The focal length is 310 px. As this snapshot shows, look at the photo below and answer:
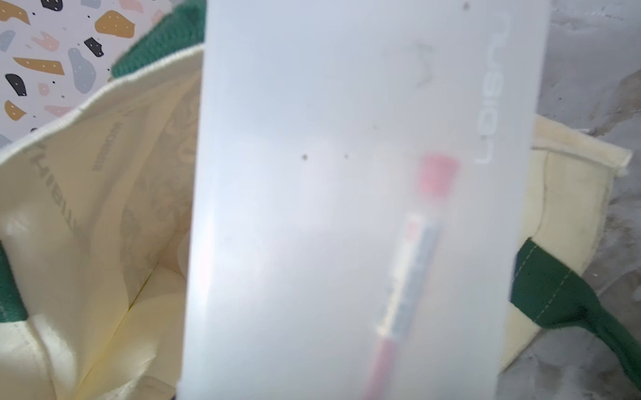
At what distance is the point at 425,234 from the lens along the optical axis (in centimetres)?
6.4

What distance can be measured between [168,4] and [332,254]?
0.735 meters

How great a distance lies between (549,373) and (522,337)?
22 mm

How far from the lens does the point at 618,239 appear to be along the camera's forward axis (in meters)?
0.190

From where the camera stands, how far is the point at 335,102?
64mm

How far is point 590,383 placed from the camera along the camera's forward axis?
0.172 m

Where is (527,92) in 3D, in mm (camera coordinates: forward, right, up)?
(63, 41, 20)

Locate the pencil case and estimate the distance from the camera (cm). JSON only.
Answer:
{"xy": [364, 182], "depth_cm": 6.4}

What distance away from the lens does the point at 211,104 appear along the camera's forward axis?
6.4 centimetres

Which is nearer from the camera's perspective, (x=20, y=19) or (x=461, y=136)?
(x=461, y=136)

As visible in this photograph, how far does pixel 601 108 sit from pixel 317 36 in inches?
10.09

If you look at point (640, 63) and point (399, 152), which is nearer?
point (399, 152)

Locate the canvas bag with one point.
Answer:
(75, 212)

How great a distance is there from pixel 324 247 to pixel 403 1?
49 millimetres

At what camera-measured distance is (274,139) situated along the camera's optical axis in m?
0.064

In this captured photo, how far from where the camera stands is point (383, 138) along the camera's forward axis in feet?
0.210

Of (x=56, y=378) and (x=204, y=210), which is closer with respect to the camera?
(x=204, y=210)

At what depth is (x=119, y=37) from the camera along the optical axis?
1.880ft

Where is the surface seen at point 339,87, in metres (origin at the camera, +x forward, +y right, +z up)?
(0.064, 0.004, 0.021)
